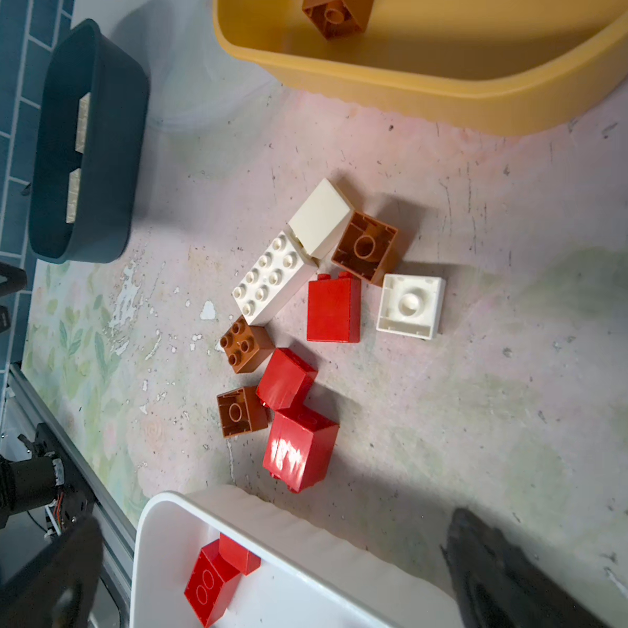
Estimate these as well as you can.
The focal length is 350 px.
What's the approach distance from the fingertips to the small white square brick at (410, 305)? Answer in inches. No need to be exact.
5 inches
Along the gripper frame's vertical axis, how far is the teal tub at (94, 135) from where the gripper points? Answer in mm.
up 87 millimetres
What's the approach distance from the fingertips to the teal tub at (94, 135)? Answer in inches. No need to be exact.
14 inches
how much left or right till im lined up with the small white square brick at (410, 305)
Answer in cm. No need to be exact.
right 8 centimetres
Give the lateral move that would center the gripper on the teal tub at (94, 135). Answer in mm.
left 178 millimetres
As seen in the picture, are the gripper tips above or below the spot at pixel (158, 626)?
above
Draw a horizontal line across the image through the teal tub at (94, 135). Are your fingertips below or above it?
below
